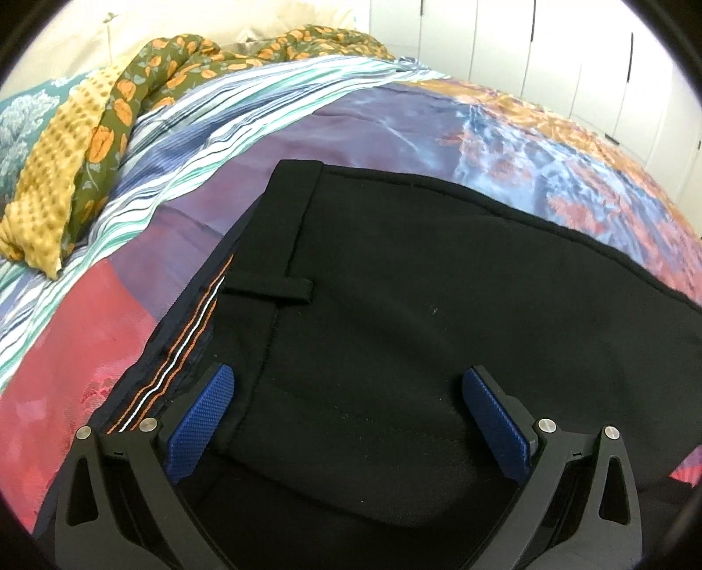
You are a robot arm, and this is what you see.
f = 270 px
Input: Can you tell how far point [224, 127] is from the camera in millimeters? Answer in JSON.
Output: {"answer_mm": 273}
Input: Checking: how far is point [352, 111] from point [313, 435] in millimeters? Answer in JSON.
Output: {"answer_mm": 369}
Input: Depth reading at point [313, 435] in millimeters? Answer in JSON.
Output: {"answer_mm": 89}
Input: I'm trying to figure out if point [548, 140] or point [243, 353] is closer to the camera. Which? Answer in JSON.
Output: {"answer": "point [243, 353]"}
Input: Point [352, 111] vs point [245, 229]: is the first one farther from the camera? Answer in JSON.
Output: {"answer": true}
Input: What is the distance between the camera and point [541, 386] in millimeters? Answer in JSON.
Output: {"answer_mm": 97}
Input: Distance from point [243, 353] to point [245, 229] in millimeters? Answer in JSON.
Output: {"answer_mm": 70}
